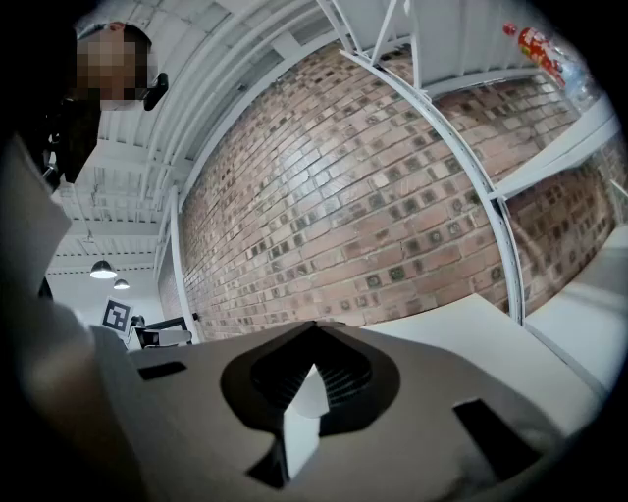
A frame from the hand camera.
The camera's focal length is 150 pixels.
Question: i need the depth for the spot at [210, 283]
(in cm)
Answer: Approx. 108.2 cm.

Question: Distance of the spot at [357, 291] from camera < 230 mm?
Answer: No.

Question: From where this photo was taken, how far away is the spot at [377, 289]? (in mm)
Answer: Approx. 456 mm.

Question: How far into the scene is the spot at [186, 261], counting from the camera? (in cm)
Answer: Approx. 145.1 cm.

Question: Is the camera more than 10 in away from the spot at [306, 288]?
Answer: Yes.

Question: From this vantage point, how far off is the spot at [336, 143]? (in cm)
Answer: Approx. 50.4 cm.

